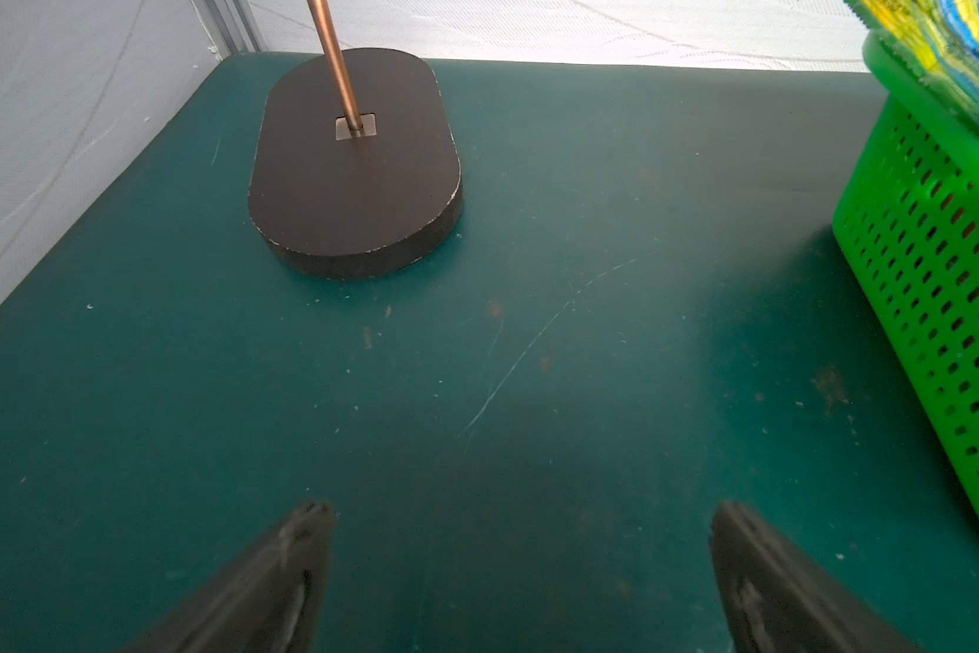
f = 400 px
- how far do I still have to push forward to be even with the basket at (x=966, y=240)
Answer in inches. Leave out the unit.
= 3.1
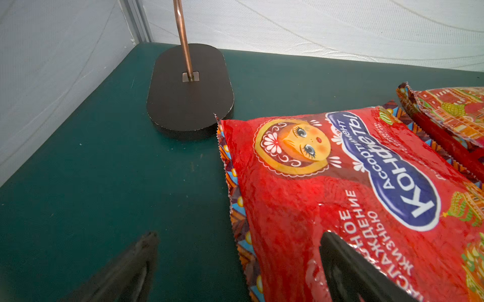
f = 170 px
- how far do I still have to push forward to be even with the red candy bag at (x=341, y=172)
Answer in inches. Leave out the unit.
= 1.9
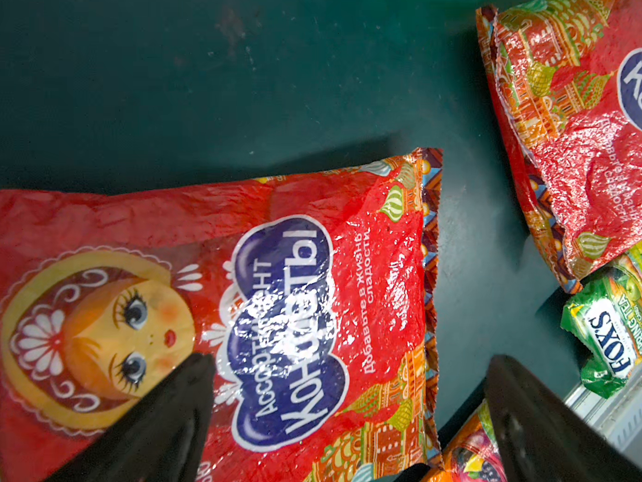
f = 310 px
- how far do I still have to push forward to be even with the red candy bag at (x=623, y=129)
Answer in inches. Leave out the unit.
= 6.1
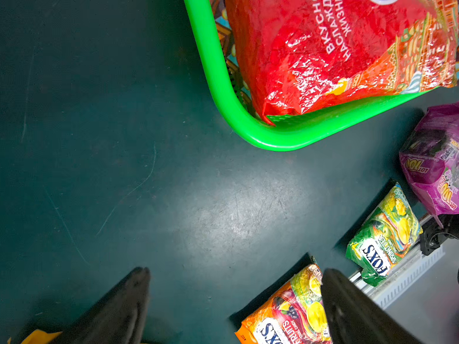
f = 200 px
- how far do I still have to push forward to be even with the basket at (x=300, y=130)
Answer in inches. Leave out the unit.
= 4.1
